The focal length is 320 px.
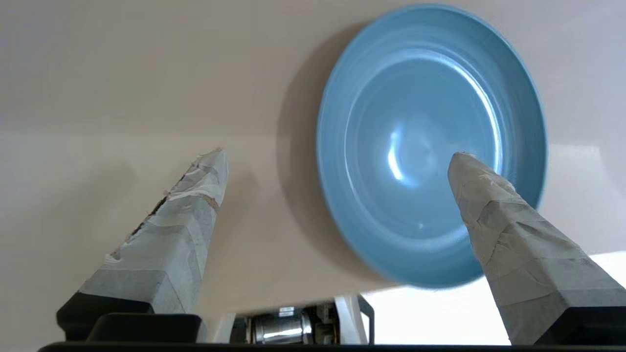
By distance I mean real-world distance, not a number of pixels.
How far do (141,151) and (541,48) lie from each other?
13.28 inches

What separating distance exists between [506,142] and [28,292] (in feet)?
1.057

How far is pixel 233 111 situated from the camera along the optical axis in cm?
18.7

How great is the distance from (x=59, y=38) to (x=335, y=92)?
5.73 inches

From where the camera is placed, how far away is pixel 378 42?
203mm

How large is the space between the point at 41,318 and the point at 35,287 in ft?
0.052

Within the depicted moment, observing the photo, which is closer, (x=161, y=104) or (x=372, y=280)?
(x=161, y=104)

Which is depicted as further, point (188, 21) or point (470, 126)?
point (470, 126)

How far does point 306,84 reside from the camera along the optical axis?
0.667 feet

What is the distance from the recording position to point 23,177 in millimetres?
153

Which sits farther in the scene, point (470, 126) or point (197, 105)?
point (470, 126)

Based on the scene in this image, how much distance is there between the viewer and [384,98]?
222 millimetres

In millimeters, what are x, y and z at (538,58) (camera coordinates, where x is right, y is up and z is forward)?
(204, 112, 284)

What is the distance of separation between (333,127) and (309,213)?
57 millimetres

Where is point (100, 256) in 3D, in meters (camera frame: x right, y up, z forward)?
(-0.111, -0.039, 0.165)

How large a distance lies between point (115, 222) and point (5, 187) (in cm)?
4.9

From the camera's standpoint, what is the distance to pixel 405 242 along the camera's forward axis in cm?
22.7

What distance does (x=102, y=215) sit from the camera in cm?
16.5

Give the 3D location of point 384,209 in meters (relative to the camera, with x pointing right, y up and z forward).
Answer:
(0.050, -0.020, 0.224)

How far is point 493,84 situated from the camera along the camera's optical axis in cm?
24.2

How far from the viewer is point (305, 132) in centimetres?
20.3
